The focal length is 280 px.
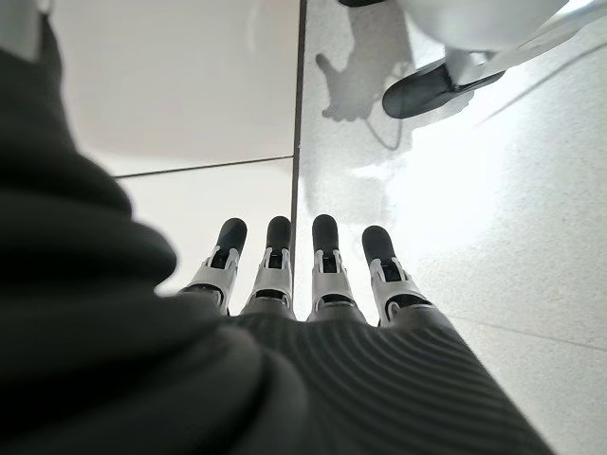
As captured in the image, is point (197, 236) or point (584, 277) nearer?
point (197, 236)

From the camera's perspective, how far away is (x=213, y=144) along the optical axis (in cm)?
31.4

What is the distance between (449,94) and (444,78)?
0.094ft

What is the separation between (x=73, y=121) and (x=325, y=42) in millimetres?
534

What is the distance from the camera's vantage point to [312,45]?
0.565 metres

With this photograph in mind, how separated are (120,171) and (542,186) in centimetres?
59.5

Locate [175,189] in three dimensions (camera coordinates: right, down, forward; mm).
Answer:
(-98, -38, 270)

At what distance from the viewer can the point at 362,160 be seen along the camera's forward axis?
0.578 metres

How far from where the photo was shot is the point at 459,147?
0.490 m

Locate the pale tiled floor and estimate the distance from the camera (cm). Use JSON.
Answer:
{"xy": [493, 209], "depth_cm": 48.8}

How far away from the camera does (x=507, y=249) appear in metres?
0.493

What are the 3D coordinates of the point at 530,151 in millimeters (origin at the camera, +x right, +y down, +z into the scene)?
(404, -125, 447)

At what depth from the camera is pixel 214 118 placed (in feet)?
1.016

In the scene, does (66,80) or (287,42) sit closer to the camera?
(66,80)

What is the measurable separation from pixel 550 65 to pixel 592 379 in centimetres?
55.2

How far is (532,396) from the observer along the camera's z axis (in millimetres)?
541

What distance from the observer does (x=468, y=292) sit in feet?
1.762
